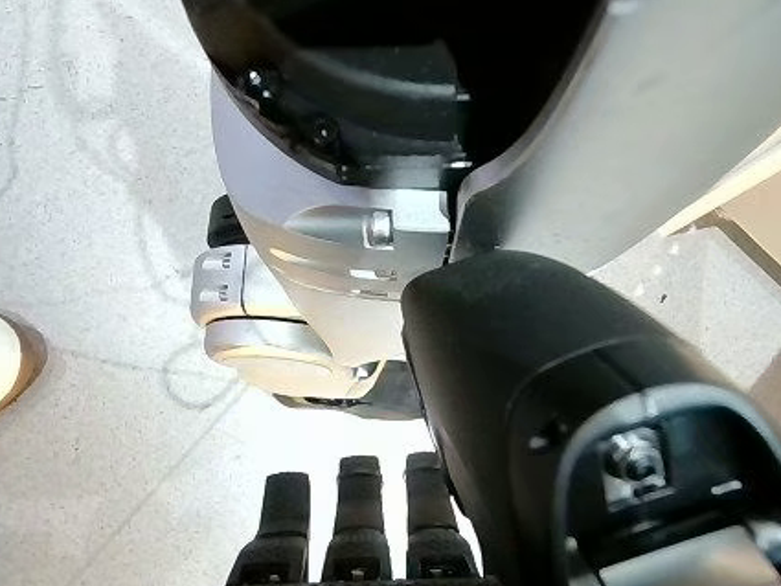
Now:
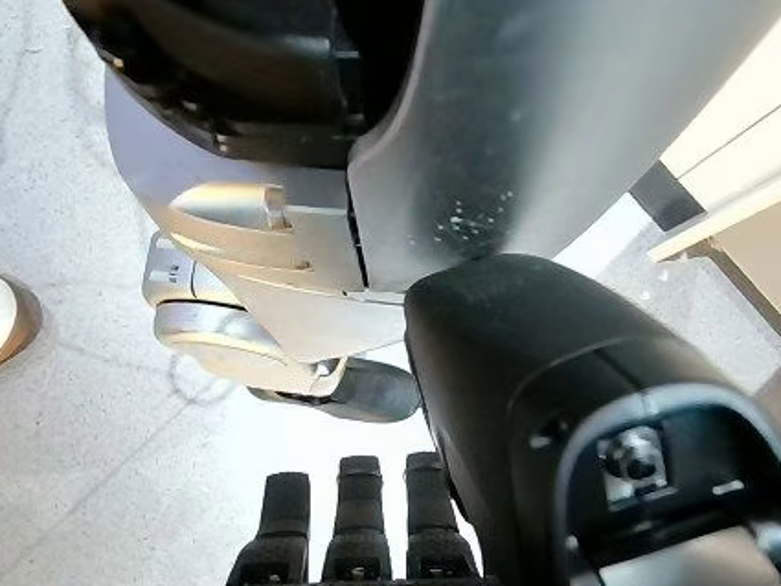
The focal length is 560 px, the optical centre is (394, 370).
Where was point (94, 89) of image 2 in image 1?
[101, 119]
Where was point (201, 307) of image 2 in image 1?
[253, 323]
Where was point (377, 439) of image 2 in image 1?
[405, 436]
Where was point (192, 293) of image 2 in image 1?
[243, 309]
